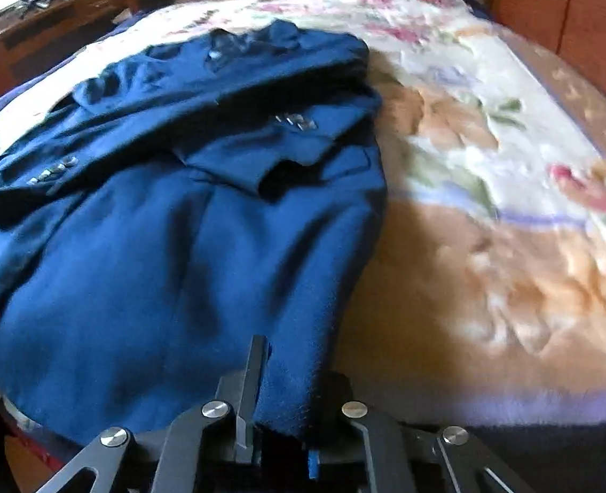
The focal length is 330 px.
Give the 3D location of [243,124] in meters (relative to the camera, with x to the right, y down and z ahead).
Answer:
(-0.043, -0.091, 0.232)

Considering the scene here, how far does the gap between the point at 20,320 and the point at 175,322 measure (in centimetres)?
9.1

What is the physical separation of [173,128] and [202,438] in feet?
0.689

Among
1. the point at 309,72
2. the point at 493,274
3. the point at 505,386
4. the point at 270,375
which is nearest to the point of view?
the point at 270,375

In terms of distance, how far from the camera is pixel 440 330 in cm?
14.7

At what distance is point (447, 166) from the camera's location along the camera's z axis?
0.773 feet

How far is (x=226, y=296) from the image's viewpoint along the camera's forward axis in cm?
13.8

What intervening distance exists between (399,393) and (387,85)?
32.6 cm

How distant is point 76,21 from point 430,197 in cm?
178.8

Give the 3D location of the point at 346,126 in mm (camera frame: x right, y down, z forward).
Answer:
(32, -87, 229)

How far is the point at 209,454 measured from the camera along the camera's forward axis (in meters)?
0.062

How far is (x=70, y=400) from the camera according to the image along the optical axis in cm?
10.4

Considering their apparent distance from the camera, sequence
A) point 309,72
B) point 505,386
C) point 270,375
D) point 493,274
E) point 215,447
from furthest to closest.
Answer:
point 309,72
point 493,274
point 505,386
point 270,375
point 215,447

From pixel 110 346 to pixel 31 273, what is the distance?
88 millimetres

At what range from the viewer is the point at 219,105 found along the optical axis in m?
0.227

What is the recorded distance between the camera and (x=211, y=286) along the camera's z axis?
14.2 centimetres

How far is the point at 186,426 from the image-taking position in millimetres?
66

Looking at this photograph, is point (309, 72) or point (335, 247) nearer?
point (335, 247)

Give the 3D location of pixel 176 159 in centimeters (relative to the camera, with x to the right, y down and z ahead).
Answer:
(-8.7, -6.1, 21.2)

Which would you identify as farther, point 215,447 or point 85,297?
point 85,297

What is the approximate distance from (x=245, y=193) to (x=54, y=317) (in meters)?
0.124

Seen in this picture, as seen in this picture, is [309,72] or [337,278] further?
[309,72]

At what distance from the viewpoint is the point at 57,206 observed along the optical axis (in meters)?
0.180
